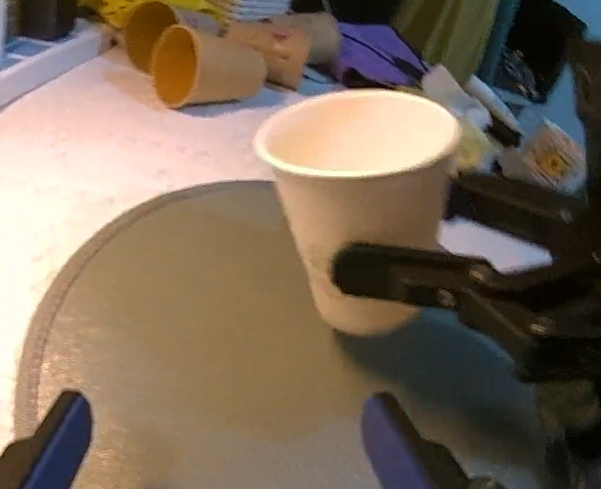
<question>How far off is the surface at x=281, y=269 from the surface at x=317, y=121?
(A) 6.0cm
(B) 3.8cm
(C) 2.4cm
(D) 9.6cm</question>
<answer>D</answer>
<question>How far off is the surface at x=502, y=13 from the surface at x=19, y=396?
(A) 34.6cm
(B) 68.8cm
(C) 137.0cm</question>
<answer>C</answer>
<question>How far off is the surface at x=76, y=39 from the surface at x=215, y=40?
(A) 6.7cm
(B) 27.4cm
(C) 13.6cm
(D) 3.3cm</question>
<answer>C</answer>
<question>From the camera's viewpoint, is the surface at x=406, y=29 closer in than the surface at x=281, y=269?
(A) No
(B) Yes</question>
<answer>A</answer>
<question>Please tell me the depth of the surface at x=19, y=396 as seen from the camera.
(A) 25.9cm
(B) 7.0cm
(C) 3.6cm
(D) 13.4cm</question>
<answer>D</answer>
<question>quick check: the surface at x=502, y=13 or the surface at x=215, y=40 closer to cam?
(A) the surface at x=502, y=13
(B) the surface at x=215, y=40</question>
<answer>B</answer>
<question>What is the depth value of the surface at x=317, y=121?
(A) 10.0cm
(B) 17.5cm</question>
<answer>B</answer>
